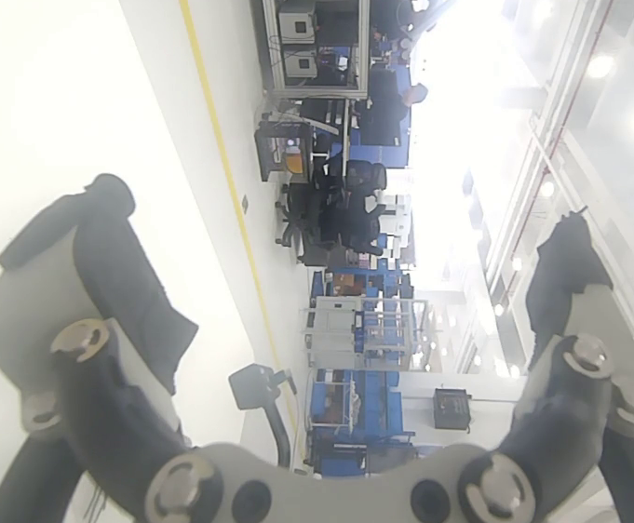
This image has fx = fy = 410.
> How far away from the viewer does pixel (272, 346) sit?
4566 mm
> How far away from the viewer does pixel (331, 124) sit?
3710 mm
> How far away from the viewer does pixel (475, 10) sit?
6540 mm
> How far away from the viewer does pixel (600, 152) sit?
5626 mm
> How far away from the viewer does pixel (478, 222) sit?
7740 mm
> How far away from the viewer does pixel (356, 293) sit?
7011 mm
